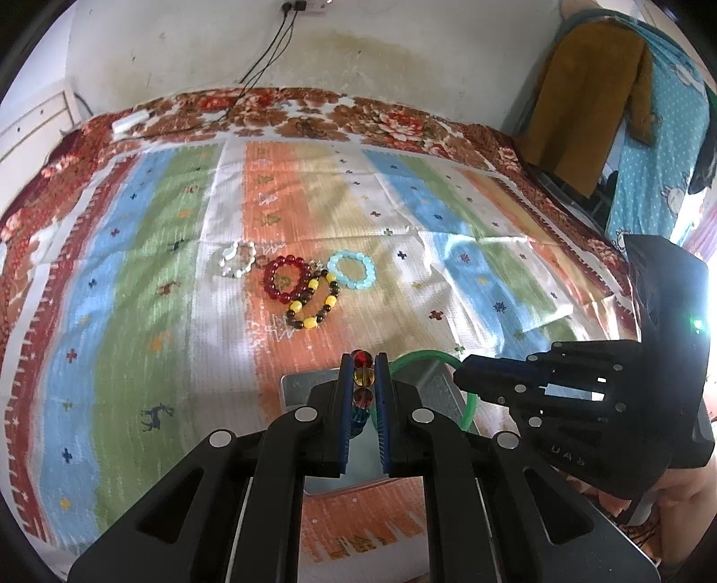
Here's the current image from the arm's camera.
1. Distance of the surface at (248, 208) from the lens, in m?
0.412 m.
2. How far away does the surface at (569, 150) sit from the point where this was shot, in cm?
78.9 cm.
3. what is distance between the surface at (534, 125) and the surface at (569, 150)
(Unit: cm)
20.0 cm.
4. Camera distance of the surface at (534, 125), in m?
0.877 m.
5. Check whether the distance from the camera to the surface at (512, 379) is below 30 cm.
Yes.
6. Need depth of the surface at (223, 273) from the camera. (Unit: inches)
12.3 in.
